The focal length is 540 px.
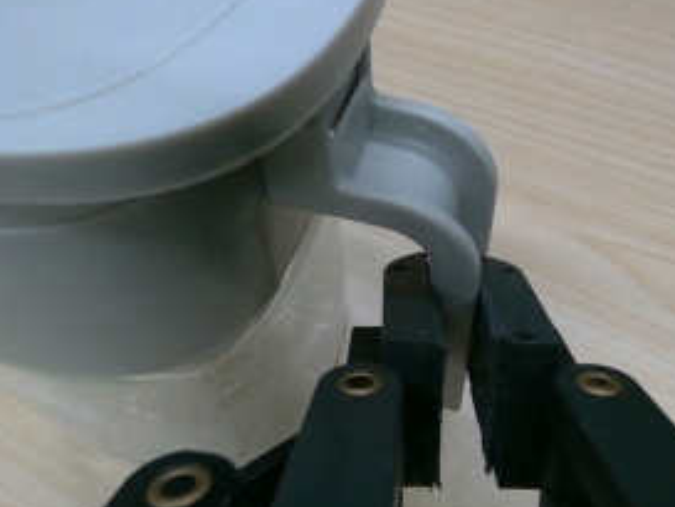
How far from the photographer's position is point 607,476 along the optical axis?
0.175 ft

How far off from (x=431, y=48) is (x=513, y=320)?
207mm

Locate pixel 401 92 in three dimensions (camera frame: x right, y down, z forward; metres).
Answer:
(0.029, -0.070, 0.235)

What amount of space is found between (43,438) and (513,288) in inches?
5.20

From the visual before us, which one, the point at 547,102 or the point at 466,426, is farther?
the point at 547,102

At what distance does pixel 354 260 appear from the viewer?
0.181 m

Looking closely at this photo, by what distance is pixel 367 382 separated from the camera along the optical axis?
7.3 cm

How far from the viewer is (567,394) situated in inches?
2.61

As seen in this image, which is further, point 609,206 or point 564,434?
point 609,206

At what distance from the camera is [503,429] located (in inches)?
3.00

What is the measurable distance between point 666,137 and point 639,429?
0.199m

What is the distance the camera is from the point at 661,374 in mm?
151

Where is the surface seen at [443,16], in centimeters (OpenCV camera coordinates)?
(5.5, -12.1, 27.2)

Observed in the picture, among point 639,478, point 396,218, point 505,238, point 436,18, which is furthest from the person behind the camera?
point 436,18

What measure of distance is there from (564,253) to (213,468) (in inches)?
5.97

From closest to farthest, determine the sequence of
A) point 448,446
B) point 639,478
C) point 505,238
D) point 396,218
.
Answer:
1. point 639,478
2. point 396,218
3. point 448,446
4. point 505,238

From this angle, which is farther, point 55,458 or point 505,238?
point 505,238

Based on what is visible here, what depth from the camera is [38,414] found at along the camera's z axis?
0.504 ft

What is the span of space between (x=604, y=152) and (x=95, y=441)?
204 millimetres

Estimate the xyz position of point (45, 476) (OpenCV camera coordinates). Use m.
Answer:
(-0.074, 0.057, 0.146)

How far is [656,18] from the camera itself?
0.269 m

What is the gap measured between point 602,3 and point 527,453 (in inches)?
11.22

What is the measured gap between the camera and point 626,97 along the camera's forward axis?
22.9 centimetres
